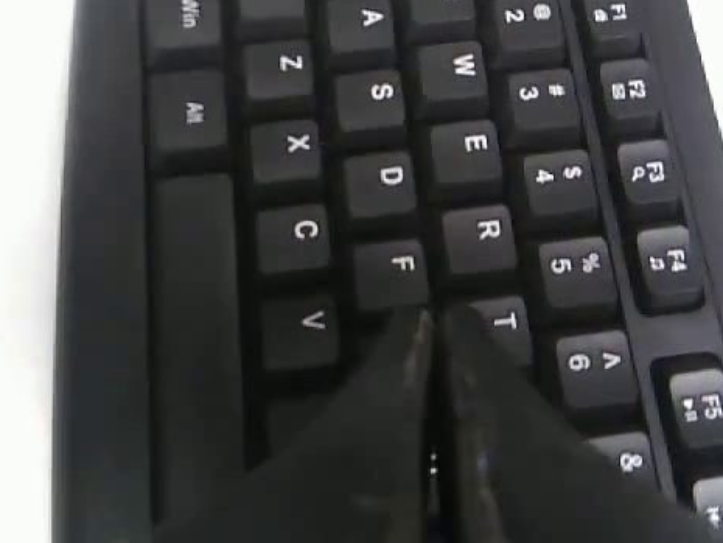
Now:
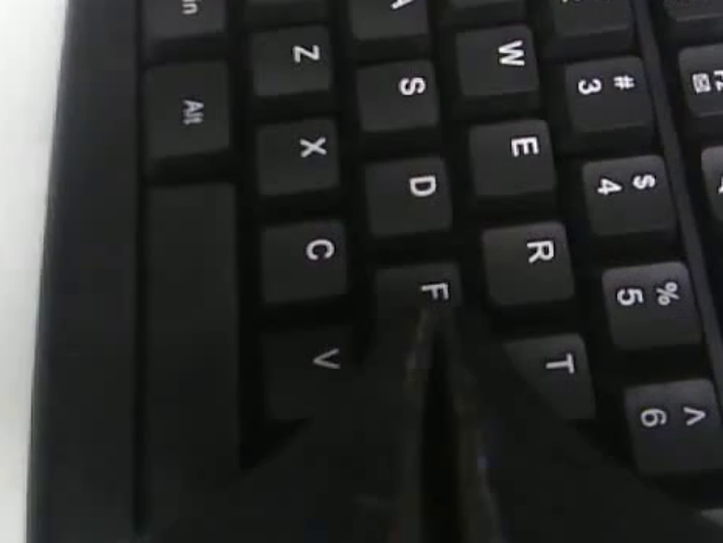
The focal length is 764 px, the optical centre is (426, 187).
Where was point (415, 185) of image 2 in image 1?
[386, 175]
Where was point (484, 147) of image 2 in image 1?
[442, 143]
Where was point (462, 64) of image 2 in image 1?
[423, 74]
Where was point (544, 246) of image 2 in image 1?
[492, 225]
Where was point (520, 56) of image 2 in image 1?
[471, 67]
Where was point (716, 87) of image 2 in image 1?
[629, 95]
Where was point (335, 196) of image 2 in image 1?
[317, 185]
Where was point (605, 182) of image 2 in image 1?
[541, 173]
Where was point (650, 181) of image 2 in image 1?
[578, 171]
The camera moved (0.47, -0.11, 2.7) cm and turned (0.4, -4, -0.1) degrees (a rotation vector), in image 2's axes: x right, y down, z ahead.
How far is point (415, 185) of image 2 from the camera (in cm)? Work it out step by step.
Same point in image 1: (386, 175)
Lens distortion: small
Corrected for the turn = (386, 175) rotated by (-0.4, 4, 0.1) degrees = (439, 180)
Shift in x = 439 − 415 = 24 px
Pixels from centre = 439 − 426 = 13 px
Depth = (focal length × move right − pixels from centre × move ahead) / shift = (764 × 0.47 − 13 × 2.7) / 24 = (359.08 − 35.1) / 24 = 323.98 / 24 = 13.5 cm
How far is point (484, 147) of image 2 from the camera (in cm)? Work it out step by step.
Same point in image 1: (442, 143)
Lens distortion: small
Corrected for the turn = (442, 143) rotated by (-0.4, 4, 0.1) degrees = (496, 148)
Shift in x = 496 − 484 = 12 px
Pixels from centre = 496 − 426 = 70 px
Depth = (focal length × move right − pixels from centre × move ahead) / shift = (764 × 0.47 − 70 × 2.7) / 12 = (359.08 − 189) / 12 = 170.08 / 12 = 14.2 cm
